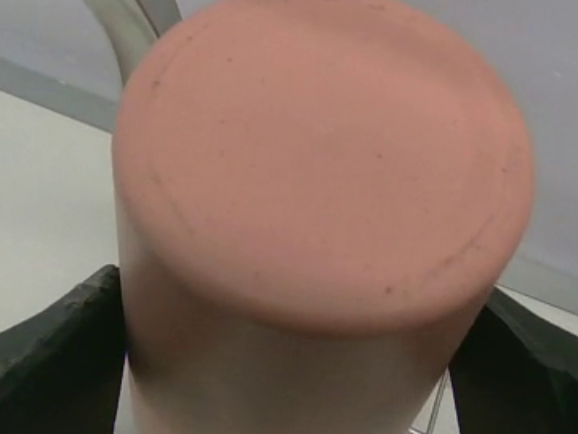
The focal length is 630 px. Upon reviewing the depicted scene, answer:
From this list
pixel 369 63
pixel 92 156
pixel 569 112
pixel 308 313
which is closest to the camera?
pixel 308 313

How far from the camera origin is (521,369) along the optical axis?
0.086 metres

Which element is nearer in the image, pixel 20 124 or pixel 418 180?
pixel 418 180

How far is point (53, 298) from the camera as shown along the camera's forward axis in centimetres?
26.0

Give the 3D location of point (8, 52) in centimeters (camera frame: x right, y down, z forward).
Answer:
(-15.6, -9.2, 34.6)

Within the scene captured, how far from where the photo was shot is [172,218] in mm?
79

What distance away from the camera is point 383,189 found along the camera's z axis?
0.084 metres

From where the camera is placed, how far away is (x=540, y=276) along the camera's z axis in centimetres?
31.9

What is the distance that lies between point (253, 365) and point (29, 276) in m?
0.209

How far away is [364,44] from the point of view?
99mm

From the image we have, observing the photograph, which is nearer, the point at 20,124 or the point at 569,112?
the point at 569,112

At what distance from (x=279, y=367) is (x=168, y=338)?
0.019 metres

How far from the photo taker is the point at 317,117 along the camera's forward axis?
0.090 meters

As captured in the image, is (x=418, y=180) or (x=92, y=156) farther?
(x=92, y=156)

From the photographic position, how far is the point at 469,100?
94 millimetres

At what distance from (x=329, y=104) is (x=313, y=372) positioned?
1.50 inches

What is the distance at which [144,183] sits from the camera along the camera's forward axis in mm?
81

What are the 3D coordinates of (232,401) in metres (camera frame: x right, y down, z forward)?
(-0.009, 0.028, 0.096)

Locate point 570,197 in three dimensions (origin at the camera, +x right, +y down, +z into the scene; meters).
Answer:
(0.130, -0.009, 0.285)

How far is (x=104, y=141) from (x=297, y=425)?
9.73 inches

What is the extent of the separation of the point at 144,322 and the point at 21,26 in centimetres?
28.4

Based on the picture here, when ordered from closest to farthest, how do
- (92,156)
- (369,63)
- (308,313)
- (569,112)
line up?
(308,313) < (369,63) < (569,112) < (92,156)

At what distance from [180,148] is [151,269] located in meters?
0.017
